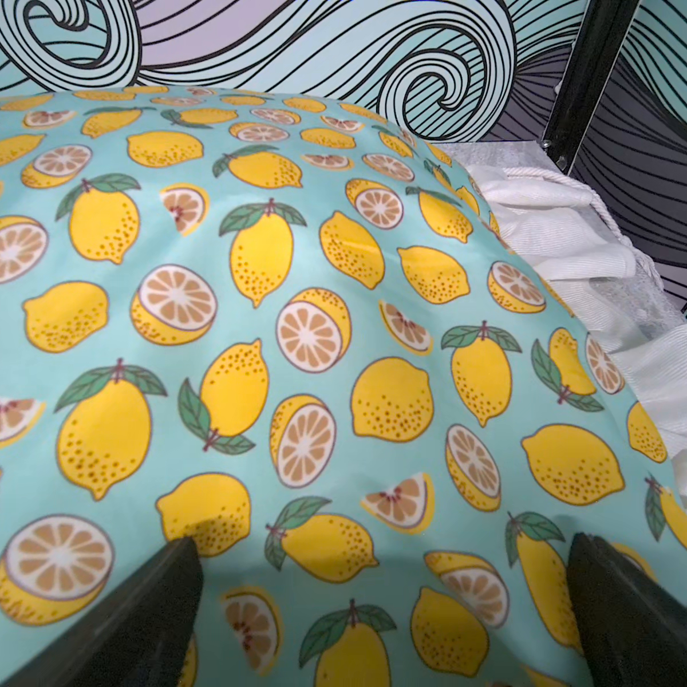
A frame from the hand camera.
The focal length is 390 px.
Q1. How far off is the lemon fabric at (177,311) from the hand's fingertips?
A1. Roughly 8.1 cm

